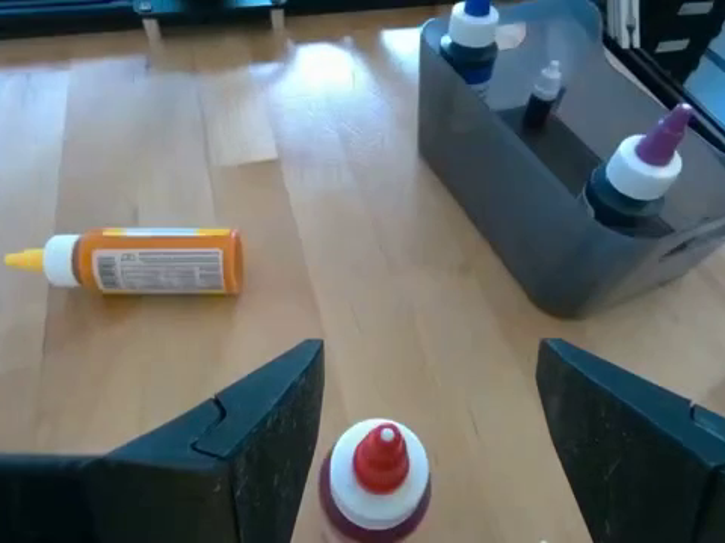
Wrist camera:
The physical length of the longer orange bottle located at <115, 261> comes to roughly 5 inches.
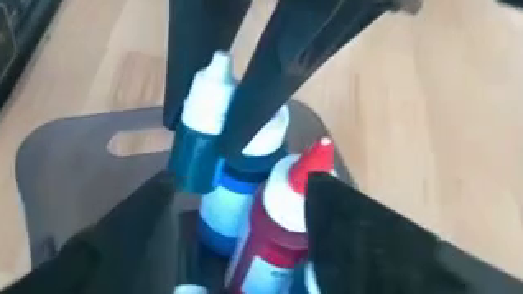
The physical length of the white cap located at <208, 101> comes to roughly 1 inch.
